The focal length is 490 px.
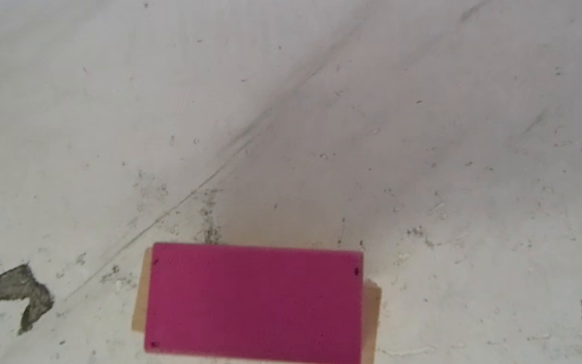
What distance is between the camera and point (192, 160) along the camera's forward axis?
219 millimetres

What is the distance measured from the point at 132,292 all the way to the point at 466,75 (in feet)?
0.555

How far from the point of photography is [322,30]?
222 millimetres

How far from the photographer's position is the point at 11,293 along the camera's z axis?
22.0 centimetres

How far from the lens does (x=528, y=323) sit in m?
0.193

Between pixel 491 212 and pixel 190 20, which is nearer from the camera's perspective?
pixel 491 212

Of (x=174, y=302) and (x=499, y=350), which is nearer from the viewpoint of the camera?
(x=174, y=302)

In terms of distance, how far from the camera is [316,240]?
8.16 inches

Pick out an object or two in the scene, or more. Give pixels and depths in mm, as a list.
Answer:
- magenta block (253, 304): 134 mm

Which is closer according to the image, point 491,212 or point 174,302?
point 174,302

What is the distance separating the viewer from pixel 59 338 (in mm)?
214

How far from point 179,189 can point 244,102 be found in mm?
46

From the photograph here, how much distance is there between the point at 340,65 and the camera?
21.8 cm

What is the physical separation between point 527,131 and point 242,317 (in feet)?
0.470

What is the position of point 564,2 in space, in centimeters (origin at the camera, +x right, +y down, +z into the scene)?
(11.8, -7.3, 21.1)

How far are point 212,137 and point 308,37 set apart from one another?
0.061m

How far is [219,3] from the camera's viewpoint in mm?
230

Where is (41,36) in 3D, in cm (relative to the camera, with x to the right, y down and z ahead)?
(-12.0, -6.5, 23.8)
